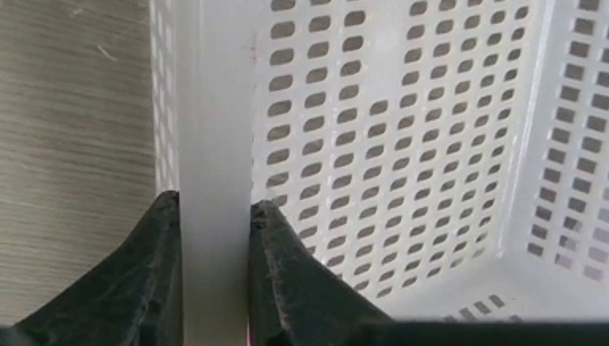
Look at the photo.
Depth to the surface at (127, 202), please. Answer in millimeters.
I'd estimate 265 millimeters.
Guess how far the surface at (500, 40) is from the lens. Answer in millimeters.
Estimated at 321 millimeters.
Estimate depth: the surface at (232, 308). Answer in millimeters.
About 125 millimeters from the camera.
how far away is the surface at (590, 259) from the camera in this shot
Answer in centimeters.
35.2 centimeters.
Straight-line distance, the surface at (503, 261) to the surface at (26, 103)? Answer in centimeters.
My estimate is 26.3 centimeters.
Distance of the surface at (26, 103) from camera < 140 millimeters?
no
